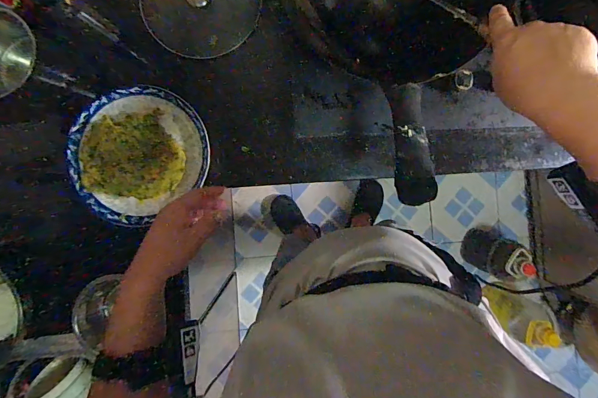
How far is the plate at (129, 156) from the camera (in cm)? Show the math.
Edge pixels: (65, 156), (210, 156)
Physical size ≈ 27.7 cm
Size in the image = 210 - 65 = 145 px
Focal length ≈ 340 px
Depth = focal length × physical size / size in the image = 340 × 27.7 / 145 = 65.0 cm
